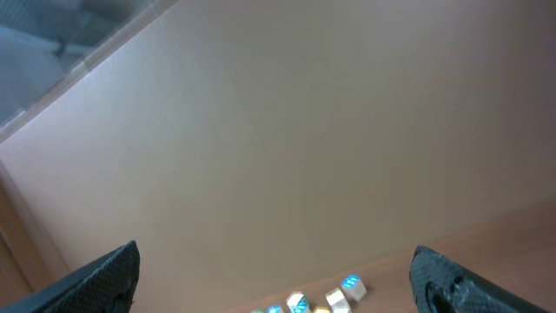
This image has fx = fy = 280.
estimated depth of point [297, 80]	60.6 cm
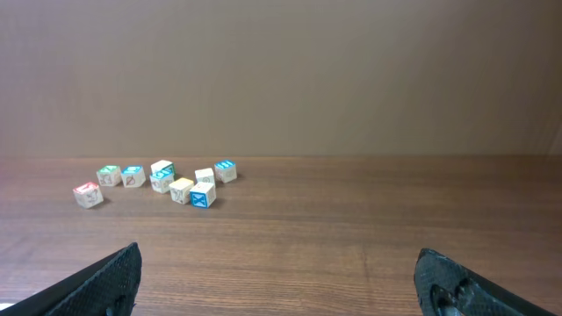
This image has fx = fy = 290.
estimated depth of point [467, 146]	61.6 cm
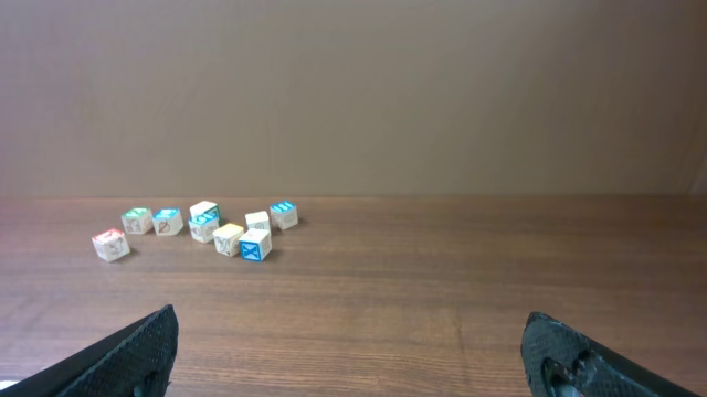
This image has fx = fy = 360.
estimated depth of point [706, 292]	38.3 cm
